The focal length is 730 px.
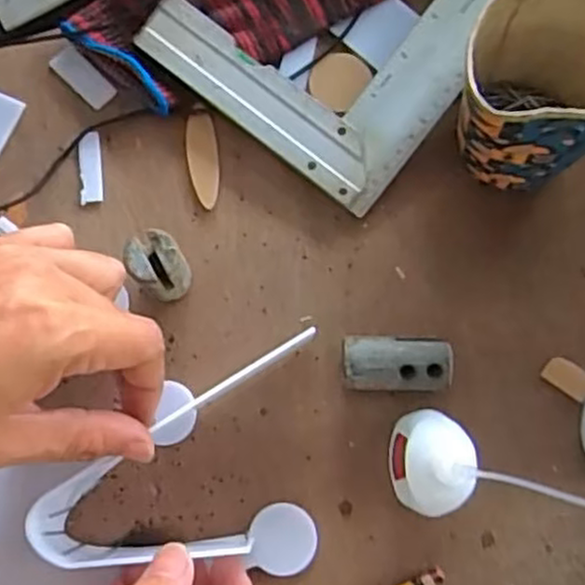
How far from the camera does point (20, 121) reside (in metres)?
0.39

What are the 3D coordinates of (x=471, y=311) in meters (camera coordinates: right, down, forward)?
(0.090, 0.009, 0.366)

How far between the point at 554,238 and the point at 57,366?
0.814ft

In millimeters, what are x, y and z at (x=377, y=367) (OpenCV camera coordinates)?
(39, 34, 339)

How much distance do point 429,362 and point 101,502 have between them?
17.0cm

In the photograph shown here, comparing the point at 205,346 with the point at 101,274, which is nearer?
the point at 101,274

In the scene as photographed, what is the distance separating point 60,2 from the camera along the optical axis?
40.8 centimetres

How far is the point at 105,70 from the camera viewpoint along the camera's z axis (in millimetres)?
395

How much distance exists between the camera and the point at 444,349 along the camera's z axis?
341mm

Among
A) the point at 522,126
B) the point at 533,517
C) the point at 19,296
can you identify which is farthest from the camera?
the point at 533,517

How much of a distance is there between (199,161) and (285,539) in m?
0.19

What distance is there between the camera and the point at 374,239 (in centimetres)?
37.7

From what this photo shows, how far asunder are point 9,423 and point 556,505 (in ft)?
0.81

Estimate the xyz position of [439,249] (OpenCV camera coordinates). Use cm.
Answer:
(7.6, -2.2, 37.4)

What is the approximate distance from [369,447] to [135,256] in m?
0.14

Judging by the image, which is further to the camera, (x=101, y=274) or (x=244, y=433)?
(x=244, y=433)

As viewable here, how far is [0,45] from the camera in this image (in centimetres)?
40.0

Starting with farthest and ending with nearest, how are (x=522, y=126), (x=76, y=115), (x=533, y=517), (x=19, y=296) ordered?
(x=76, y=115) → (x=533, y=517) → (x=522, y=126) → (x=19, y=296)

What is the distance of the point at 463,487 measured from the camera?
27.9 cm

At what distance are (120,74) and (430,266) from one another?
195 mm

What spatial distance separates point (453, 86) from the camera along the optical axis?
0.37 m

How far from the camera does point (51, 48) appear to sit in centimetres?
39.3

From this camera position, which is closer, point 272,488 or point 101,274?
point 101,274
